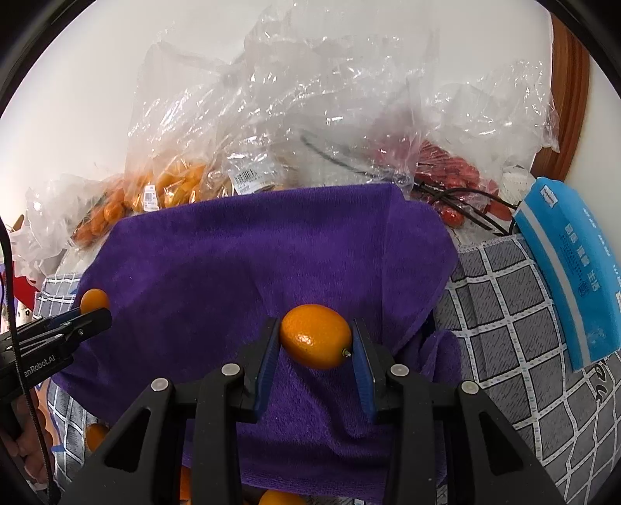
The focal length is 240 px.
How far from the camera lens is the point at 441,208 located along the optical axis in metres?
0.191

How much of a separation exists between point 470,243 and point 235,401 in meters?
0.203

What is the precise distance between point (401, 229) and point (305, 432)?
146mm

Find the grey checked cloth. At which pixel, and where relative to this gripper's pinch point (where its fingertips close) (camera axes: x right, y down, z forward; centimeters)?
(505, 311), offset (14.1, -0.2, 0.5)

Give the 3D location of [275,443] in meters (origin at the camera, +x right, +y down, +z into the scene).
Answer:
(-0.023, 0.104, 0.109)

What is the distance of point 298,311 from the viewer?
0.373 ft

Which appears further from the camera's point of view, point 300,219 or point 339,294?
point 300,219

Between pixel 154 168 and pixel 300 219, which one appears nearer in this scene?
pixel 300 219

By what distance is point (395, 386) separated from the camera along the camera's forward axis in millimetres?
69

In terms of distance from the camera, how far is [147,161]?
0.807 ft

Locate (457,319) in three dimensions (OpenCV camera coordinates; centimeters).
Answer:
(10.0, 3.8, 14.4)

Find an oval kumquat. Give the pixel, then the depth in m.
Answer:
[315,336], 0.101 m

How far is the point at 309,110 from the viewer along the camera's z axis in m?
0.159

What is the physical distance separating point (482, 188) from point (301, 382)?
0.240 metres

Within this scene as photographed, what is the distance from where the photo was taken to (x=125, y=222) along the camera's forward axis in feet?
0.722

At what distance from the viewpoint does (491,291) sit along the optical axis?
0.482 ft

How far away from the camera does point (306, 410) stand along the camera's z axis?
4.79 inches

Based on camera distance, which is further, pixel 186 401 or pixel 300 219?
pixel 300 219

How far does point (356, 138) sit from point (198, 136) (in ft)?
0.622

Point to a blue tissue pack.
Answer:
(575,272)
